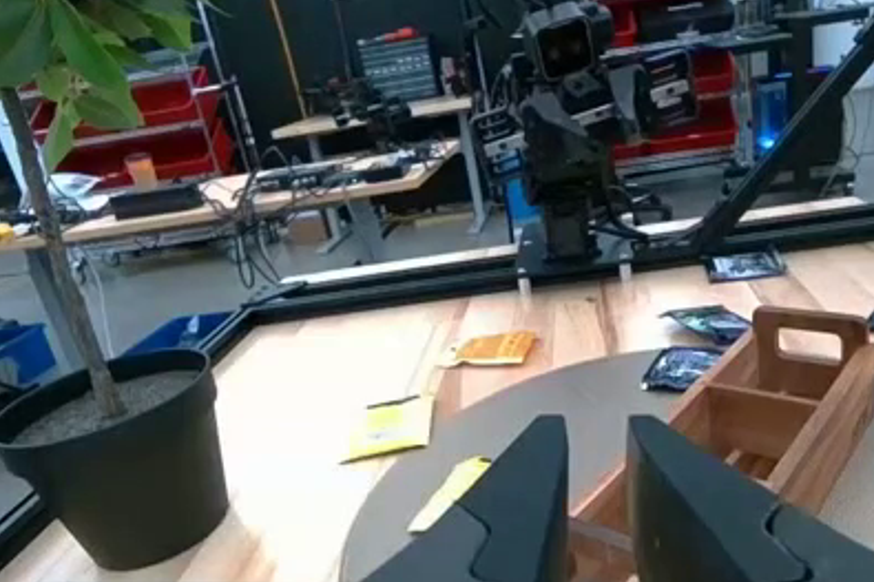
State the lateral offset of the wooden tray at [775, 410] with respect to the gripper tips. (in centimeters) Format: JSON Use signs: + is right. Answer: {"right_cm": 12.2}
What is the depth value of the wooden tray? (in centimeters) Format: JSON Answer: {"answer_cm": 39.1}
